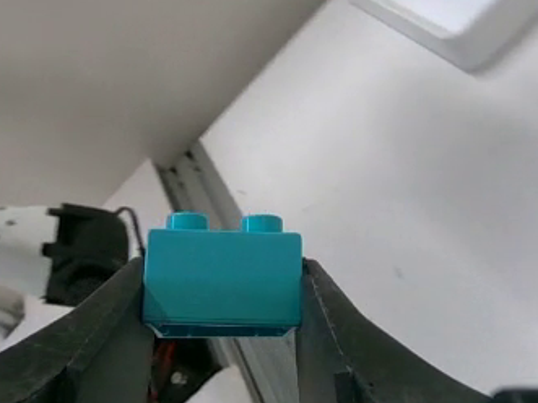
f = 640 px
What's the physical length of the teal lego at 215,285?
About 31 mm, I think.
